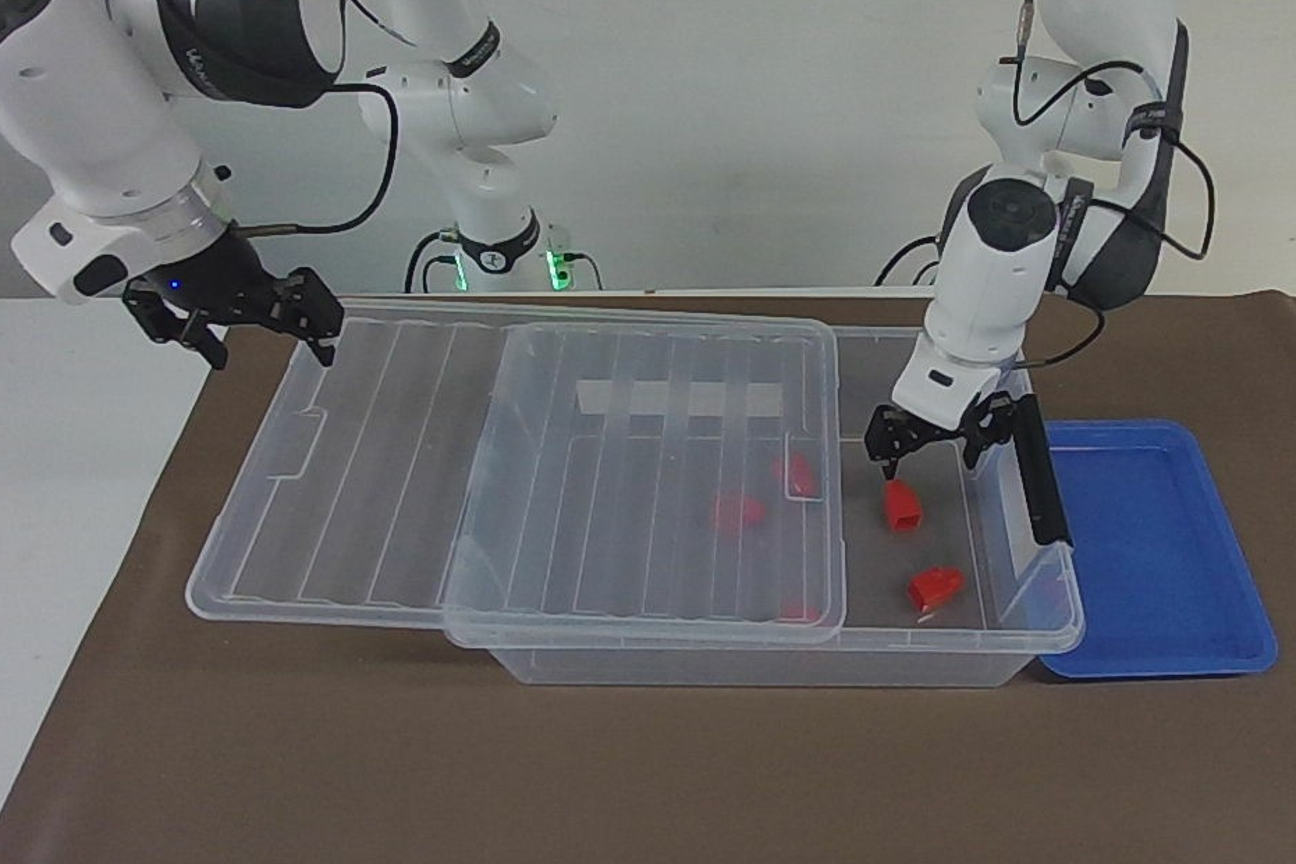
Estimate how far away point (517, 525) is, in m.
0.808
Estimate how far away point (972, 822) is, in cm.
82.9
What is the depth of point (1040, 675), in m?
0.913
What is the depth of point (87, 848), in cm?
79.9
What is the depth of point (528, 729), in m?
0.877
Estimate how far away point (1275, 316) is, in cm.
124.1
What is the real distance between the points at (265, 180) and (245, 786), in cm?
139.6
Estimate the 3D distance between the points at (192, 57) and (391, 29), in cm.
53.8
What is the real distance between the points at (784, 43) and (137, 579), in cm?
132.9
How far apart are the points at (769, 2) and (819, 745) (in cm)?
128.9
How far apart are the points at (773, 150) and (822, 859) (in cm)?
139.9
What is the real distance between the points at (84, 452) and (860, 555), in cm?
96.6
